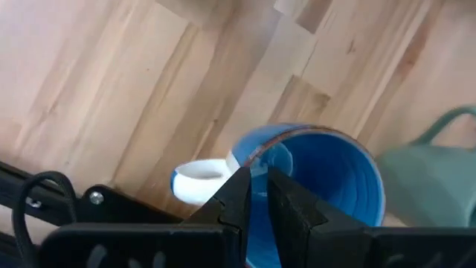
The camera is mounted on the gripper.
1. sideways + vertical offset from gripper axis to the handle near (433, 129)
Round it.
Right 19 centimetres, down 2 centimetres
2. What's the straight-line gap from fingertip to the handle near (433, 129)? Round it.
Approx. 24 centimetres
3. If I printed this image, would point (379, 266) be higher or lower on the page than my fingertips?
Lower
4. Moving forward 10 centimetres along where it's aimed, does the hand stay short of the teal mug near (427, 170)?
No
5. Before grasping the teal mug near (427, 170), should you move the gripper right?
Yes
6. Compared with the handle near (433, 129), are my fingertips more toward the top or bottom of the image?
Bottom
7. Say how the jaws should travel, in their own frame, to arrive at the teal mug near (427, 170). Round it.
Right 13 centimetres, down 3 centimetres, forward 6 centimetres
